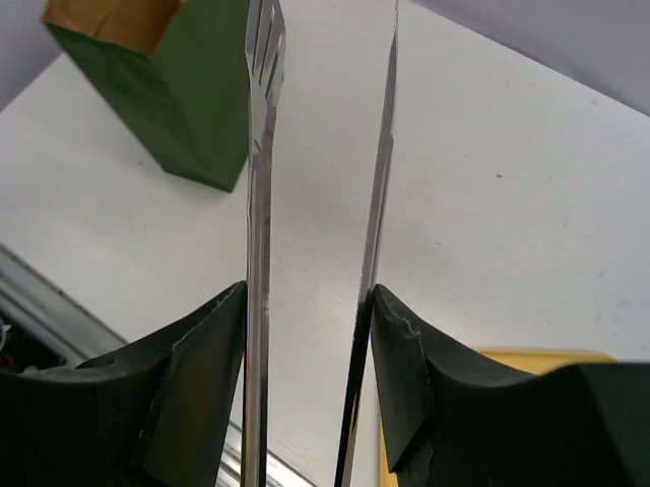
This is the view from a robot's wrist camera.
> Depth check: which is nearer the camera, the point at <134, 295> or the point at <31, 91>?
the point at <134, 295>
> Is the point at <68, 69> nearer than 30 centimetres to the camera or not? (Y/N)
N
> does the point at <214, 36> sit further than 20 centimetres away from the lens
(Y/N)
Y
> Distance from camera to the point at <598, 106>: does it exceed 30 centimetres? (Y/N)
Y
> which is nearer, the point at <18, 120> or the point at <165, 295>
the point at <165, 295>
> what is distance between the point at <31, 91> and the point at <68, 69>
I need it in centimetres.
6.8 centimetres
